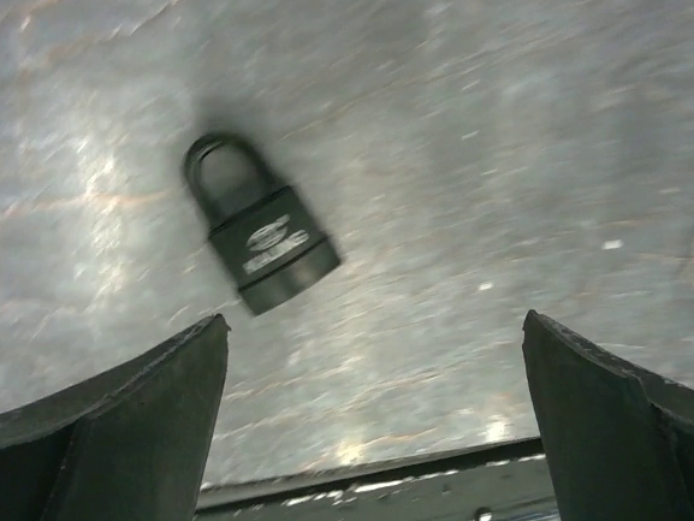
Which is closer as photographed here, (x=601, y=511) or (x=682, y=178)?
(x=601, y=511)

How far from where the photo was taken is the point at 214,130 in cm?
26.3

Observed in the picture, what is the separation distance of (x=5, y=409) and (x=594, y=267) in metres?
0.36

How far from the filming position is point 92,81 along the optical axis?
0.803ft

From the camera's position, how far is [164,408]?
0.350 ft

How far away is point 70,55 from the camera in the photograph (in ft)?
0.79

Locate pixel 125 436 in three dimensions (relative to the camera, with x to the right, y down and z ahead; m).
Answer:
(-0.038, 0.030, 0.091)

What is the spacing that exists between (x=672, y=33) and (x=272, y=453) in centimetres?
36.1

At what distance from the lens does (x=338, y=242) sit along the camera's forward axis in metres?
0.30

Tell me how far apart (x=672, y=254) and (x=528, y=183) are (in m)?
0.14

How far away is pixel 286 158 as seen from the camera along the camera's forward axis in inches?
10.84

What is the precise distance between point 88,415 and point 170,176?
0.20 meters

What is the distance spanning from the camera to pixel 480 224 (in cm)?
31.5

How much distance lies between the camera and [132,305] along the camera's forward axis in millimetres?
281

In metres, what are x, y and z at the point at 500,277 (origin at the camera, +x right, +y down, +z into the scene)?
(0.100, 0.011, 0.330)

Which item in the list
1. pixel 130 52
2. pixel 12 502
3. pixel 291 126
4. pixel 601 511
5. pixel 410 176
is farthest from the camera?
pixel 410 176

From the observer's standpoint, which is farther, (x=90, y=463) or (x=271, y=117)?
(x=271, y=117)

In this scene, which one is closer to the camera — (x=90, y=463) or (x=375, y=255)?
(x=90, y=463)

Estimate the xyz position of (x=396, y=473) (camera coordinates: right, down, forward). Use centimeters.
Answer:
(3.5, 14.9, 36.0)

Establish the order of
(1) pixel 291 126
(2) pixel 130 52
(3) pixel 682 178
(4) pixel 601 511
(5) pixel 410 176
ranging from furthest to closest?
(3) pixel 682 178 → (5) pixel 410 176 → (1) pixel 291 126 → (2) pixel 130 52 → (4) pixel 601 511

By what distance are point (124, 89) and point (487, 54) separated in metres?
0.19

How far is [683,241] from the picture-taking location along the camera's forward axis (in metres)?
0.36

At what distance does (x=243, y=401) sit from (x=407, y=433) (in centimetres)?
11.4
